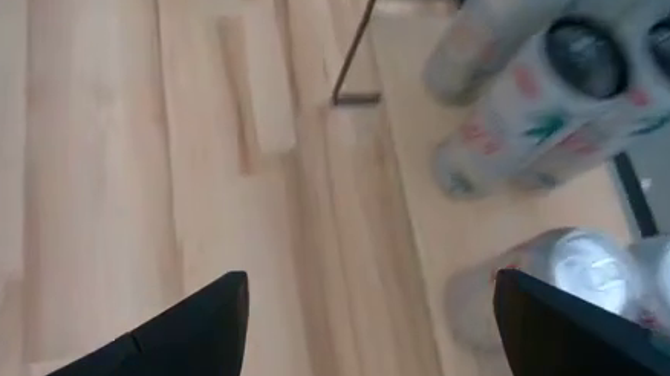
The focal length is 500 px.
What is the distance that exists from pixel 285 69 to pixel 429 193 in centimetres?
27.0

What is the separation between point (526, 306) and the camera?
9.2 cm

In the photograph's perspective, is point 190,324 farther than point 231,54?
No

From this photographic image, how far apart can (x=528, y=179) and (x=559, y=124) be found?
0.411 ft

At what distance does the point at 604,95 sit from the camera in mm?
270

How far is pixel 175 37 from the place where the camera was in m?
0.571

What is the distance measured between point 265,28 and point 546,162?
1.222ft

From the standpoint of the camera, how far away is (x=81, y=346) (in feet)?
1.437

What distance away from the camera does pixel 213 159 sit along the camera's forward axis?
1.731ft

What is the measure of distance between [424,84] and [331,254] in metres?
0.197

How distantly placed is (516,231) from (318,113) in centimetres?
26.6

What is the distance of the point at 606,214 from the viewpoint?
16.90 inches

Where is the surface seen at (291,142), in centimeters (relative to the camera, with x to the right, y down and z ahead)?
(-4.8, -5.0, 55.4)

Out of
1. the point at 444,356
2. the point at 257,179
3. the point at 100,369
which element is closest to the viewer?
the point at 100,369

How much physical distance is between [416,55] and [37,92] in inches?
15.24

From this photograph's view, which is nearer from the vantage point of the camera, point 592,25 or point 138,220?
point 592,25

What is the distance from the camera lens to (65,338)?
1.436 ft

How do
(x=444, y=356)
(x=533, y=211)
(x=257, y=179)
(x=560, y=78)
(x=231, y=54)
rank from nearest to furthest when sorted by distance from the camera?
(x=560, y=78)
(x=444, y=356)
(x=533, y=211)
(x=257, y=179)
(x=231, y=54)

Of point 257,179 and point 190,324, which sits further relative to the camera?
point 257,179

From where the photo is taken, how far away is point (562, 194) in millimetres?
426

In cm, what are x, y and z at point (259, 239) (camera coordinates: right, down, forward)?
(-7.7, 5.3, 50.8)

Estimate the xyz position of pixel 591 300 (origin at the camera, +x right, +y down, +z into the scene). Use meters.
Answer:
(0.134, 0.059, 0.257)

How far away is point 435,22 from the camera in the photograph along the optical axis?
464mm
